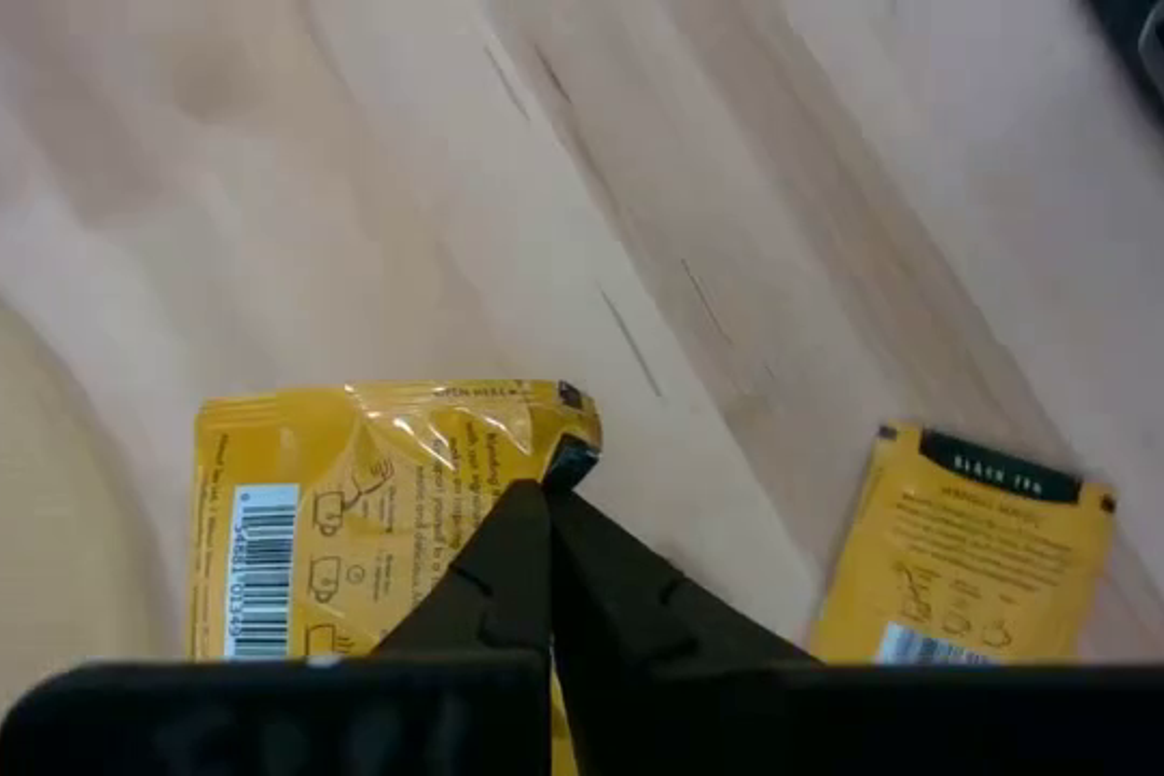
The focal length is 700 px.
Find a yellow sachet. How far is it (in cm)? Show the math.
Pixel: (973, 557)
Opposite edges: (850, 535), (1086, 611)
Span in the image = √((1086 - 850)² + (611 - 535)²) = 248 px
Physical span ≈ 6.6 cm
Distance from the camera = focal length × physical span / span in the image = 700 × 6.6 / 248 = 18.6 cm
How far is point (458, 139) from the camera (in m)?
0.199
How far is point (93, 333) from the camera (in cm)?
20.3
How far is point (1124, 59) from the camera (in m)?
0.188
